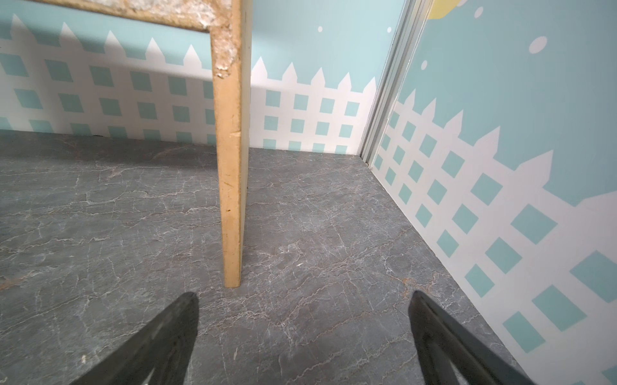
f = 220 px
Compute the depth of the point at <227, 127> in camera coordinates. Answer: 5.0 inches.
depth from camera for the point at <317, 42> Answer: 16.1 inches.
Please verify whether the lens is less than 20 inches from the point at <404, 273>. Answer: Yes.
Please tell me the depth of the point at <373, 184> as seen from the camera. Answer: 16.6 inches.
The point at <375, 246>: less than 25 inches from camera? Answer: Yes.
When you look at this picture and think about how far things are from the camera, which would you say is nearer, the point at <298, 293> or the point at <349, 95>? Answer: The point at <298, 293>.
